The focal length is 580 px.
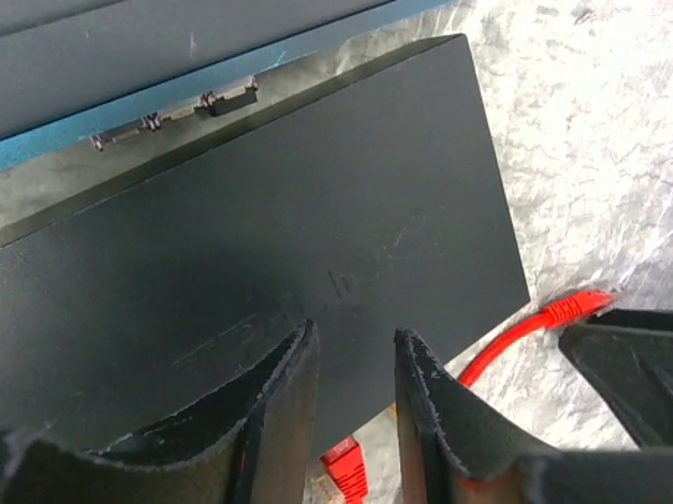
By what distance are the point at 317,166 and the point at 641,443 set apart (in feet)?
0.553

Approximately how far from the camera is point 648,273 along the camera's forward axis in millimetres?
285

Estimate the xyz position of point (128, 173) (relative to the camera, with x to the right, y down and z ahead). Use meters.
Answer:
(-0.054, -0.020, 0.154)

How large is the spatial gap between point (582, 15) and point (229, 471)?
0.748 feet

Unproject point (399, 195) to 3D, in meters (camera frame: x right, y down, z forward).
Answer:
(0.019, -0.017, 0.172)

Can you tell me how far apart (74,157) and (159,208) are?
3.1 cm

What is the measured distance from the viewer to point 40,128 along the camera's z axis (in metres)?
0.110

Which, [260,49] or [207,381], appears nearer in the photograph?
[260,49]

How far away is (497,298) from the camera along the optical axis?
0.660ft

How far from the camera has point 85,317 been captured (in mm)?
137

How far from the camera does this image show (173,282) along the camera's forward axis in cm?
14.5

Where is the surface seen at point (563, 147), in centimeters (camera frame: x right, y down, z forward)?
(9.6, -4.4, 23.6)

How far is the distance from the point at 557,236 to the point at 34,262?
20.0 centimetres

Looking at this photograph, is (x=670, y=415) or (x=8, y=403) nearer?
(x=8, y=403)

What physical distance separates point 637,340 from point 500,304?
0.209 ft

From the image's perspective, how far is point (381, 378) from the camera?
0.183 metres

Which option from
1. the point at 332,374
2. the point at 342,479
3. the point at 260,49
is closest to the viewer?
the point at 260,49

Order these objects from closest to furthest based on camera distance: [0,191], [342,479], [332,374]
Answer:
1. [0,191]
2. [332,374]
3. [342,479]

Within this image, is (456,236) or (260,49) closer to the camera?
(260,49)

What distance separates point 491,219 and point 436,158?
0.032 metres

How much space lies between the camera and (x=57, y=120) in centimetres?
11.1

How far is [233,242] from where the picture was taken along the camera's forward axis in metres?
0.151

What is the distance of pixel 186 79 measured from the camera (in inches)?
4.73
